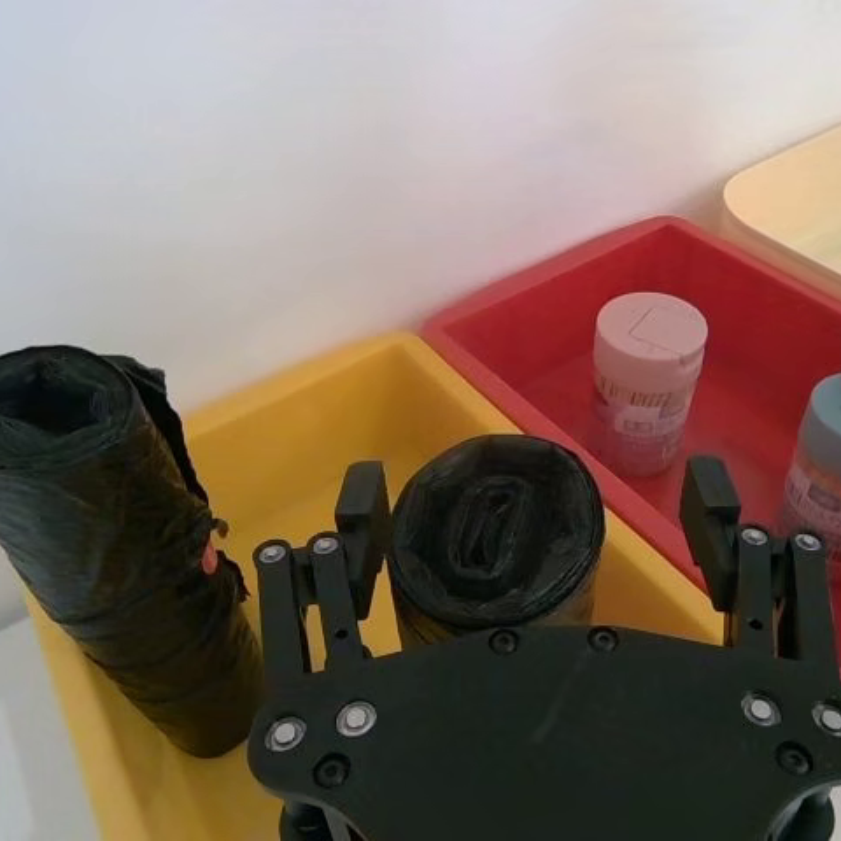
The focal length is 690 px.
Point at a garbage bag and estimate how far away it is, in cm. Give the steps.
Pixel: (491, 537)
Edges: (389, 550), (605, 518)
Apparent size = √((605 - 389)² + (550 - 518)²) = 218 px
Actual size ≈ 4.5 cm
Depth = focal length × actual size / apparent size = 690 × 4.5 / 218 = 14.2 cm
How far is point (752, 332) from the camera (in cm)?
37.7
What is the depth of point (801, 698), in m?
0.105
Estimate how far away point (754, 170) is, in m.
0.426
